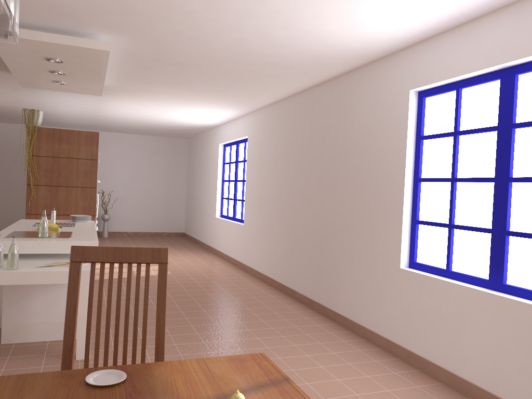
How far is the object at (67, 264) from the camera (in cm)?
351.1
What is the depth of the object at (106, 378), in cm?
127.7
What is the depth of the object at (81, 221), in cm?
556.6
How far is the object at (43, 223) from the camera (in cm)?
384.7
